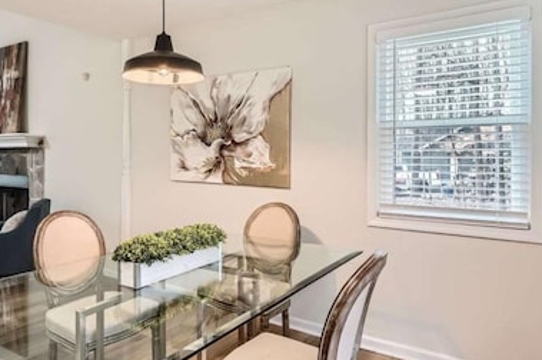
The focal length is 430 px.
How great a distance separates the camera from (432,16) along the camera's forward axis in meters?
2.73

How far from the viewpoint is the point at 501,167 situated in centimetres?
262

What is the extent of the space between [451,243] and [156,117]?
8.52 ft

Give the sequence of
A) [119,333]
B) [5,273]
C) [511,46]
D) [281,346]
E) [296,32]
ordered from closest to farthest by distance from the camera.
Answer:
[119,333] < [281,346] < [511,46] < [296,32] < [5,273]

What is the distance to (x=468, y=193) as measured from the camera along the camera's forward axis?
2713mm

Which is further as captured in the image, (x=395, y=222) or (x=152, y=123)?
(x=152, y=123)

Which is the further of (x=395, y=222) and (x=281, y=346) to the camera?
(x=395, y=222)

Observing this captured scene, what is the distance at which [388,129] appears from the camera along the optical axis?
2914mm

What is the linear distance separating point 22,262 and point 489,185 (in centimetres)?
397

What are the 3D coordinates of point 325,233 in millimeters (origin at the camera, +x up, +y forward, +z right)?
(-374, 3163, 371)

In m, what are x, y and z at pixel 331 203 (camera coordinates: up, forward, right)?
(-0.16, 3.14, 0.41)

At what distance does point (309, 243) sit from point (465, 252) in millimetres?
972

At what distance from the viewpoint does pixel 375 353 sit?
9.95 feet

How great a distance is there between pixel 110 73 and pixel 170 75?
250 centimetres

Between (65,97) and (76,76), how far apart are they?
1.04ft

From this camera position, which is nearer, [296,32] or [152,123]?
[296,32]

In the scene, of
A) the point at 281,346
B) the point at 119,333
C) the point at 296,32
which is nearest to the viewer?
the point at 119,333

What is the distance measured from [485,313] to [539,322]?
255 millimetres

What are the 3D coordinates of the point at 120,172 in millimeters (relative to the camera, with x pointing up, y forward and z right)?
(81, 4197, -1516)

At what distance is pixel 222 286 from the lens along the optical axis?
2.13 m

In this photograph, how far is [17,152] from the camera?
5.27 meters

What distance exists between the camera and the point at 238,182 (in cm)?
348

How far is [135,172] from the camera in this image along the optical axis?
405 cm
